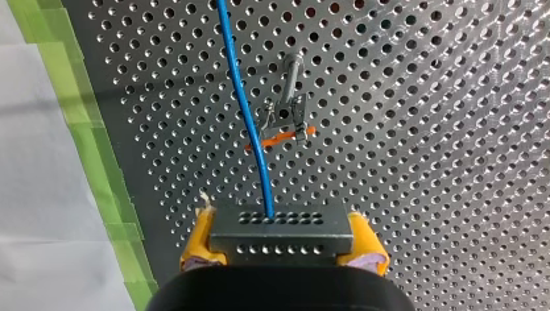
### Which is farther out, the surface at 256,84 or the surface at 421,278?
The surface at 421,278.

### Which is farther away in this picture, the surface at 326,88 or the surface at 471,282?
The surface at 471,282.

### How far is the surface at 471,282 away from the surface at 536,233?
About 9.0 cm.

### the surface at 286,86 further from lens than the surface at 395,140
No.

